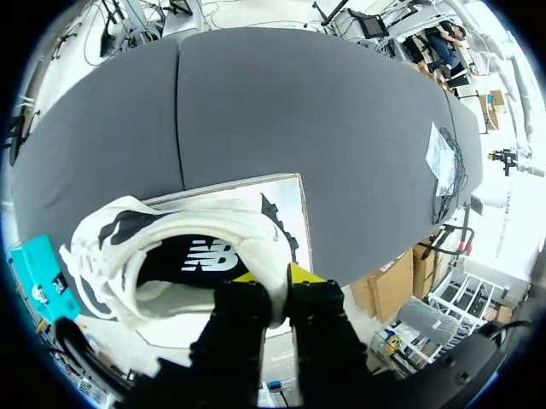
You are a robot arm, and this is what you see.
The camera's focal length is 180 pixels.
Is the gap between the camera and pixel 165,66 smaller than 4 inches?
No

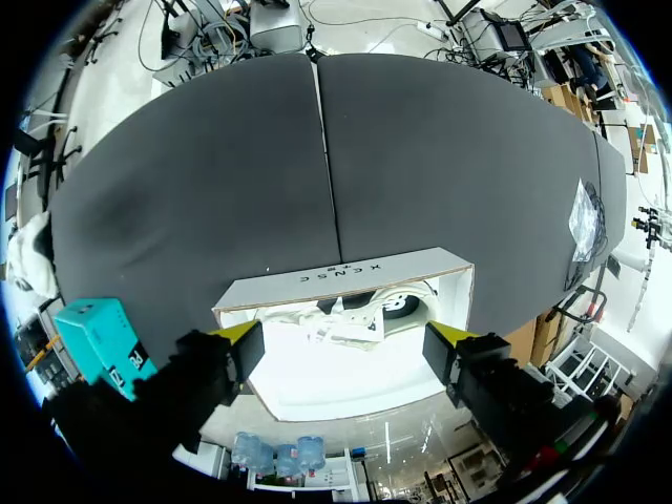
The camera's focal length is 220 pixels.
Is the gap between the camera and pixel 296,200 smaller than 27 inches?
Yes

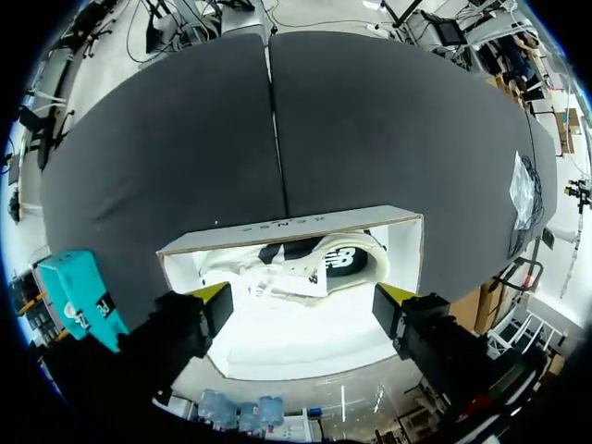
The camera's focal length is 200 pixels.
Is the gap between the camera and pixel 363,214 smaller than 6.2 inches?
No

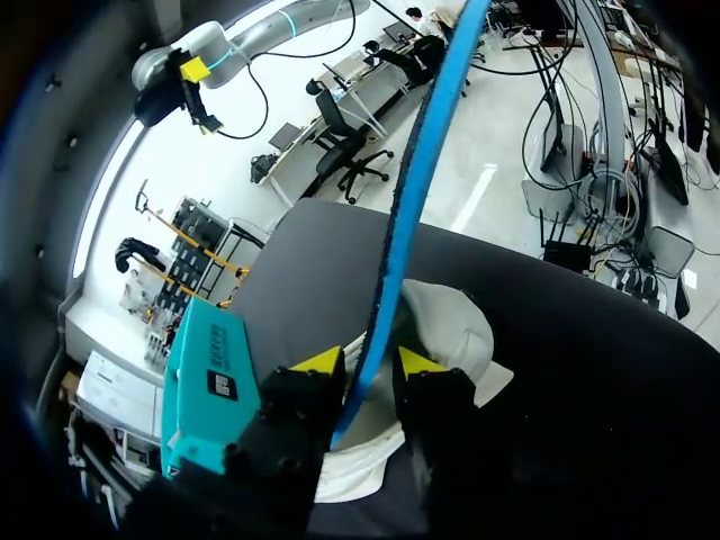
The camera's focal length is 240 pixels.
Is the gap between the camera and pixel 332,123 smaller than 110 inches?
Yes

